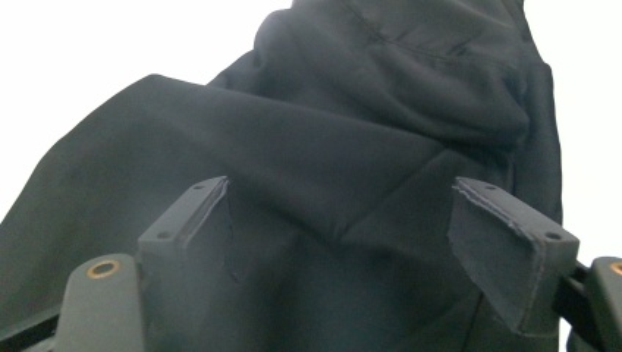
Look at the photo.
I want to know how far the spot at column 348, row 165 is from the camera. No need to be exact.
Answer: 153 mm
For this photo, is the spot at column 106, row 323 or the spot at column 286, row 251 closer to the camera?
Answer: The spot at column 106, row 323
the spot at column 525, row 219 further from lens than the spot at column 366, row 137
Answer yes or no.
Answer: No
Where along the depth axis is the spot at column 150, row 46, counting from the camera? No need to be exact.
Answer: 223 mm
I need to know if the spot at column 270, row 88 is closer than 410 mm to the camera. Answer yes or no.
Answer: Yes
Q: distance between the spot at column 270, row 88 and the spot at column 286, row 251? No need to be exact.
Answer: 95 mm
